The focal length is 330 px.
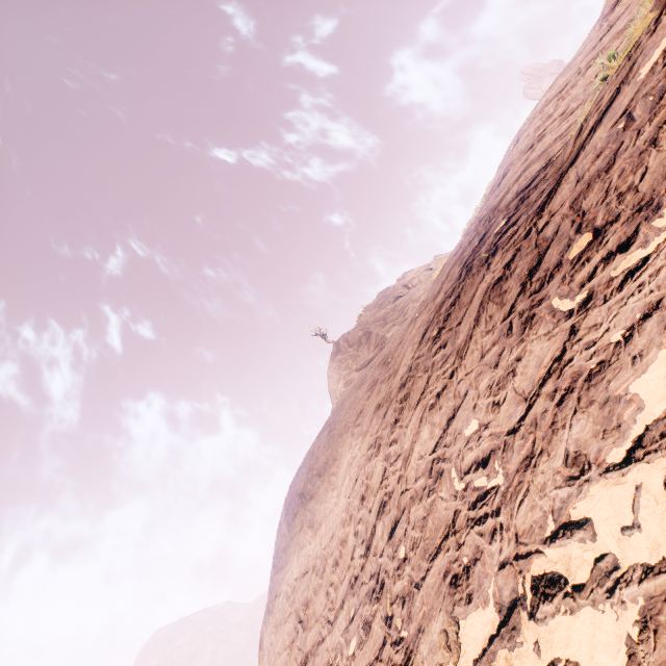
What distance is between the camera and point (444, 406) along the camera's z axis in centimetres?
682

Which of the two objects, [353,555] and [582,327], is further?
[353,555]

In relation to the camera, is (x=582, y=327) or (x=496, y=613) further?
(x=582, y=327)

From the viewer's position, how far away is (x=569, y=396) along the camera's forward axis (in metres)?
3.26

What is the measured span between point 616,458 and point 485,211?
9241 millimetres

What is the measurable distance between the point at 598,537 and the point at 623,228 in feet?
10.3

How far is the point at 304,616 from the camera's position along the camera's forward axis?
1271 cm

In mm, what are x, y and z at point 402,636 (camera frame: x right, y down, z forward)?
(1046, 4583, 5031)

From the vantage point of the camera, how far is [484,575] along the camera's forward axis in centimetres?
345

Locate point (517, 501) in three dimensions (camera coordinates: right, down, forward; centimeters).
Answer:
(188, 171, 338)

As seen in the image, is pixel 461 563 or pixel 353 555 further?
pixel 353 555

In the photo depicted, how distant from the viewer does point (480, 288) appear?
718 centimetres

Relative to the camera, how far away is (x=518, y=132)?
11.1 meters

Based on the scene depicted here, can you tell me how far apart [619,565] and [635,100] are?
18.0 ft

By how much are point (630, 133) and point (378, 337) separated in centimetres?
2459

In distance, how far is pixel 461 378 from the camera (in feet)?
21.3

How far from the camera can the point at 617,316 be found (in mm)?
3078

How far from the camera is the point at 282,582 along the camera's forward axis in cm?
1608

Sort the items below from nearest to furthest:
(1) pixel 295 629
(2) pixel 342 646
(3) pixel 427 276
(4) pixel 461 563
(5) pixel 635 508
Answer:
(5) pixel 635 508 < (4) pixel 461 563 < (2) pixel 342 646 < (1) pixel 295 629 < (3) pixel 427 276

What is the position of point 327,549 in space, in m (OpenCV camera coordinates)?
(-0.23, 8.57, 13.16)

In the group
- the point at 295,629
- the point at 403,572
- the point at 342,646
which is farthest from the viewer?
the point at 295,629

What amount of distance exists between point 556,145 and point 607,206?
5.26 meters

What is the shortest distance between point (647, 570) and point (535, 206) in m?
6.06
